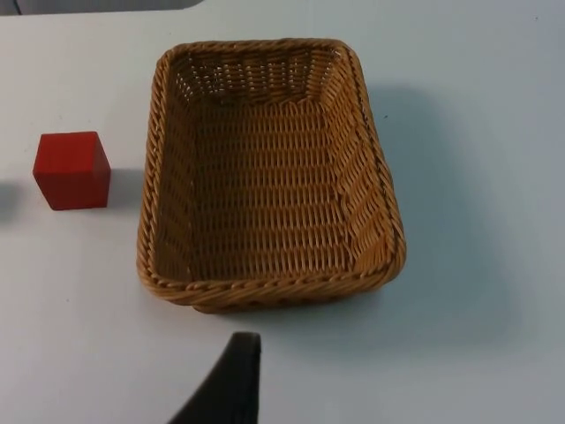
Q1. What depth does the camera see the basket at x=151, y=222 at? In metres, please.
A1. around 0.419 metres

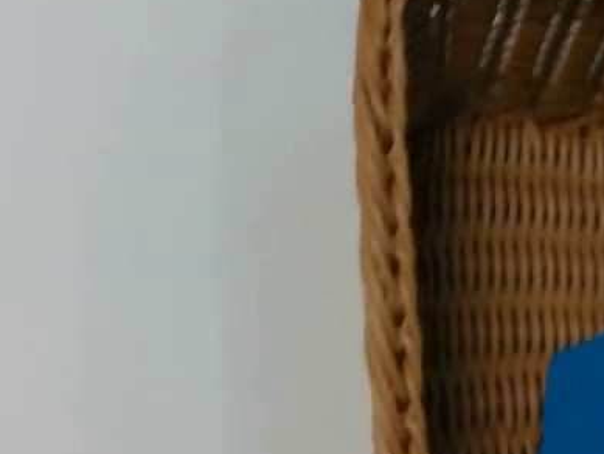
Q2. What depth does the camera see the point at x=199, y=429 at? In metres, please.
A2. around 0.327 metres

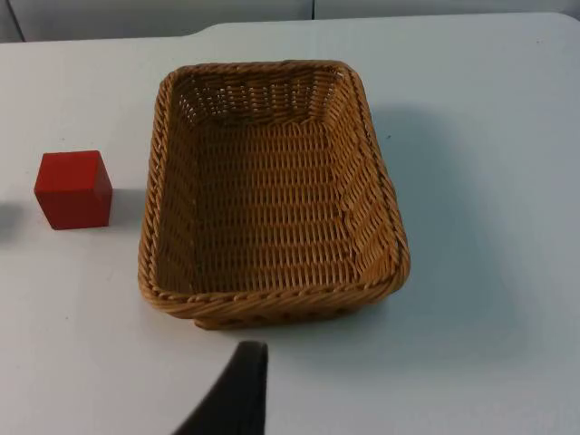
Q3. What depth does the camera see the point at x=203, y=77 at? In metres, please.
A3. around 0.572 metres

